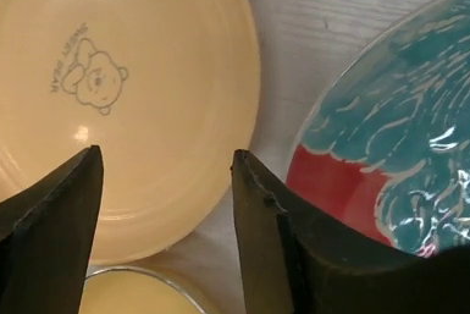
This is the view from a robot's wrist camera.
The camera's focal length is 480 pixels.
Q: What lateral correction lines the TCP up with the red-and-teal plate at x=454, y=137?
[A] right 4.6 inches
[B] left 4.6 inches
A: A
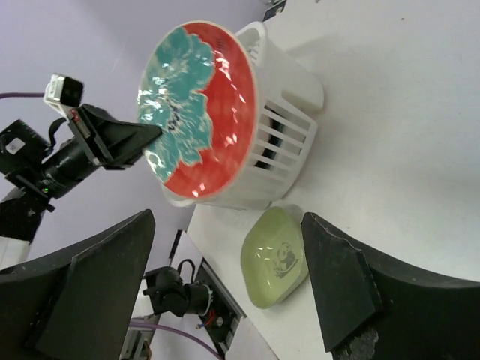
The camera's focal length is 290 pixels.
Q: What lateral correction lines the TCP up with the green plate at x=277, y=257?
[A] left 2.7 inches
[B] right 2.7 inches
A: B
